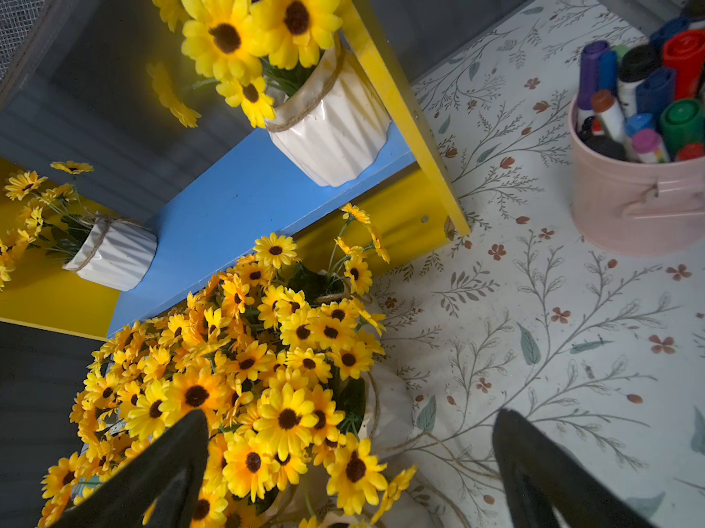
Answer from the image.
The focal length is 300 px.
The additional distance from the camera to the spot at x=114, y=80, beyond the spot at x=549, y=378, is 24 cm.
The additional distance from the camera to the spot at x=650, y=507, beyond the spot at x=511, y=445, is 11 cm.
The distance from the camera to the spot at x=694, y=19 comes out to 15 cm.
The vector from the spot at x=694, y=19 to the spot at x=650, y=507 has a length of 27 cm.
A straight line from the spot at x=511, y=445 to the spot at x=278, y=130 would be 22 cm long.
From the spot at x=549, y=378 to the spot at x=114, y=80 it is 71 cm.
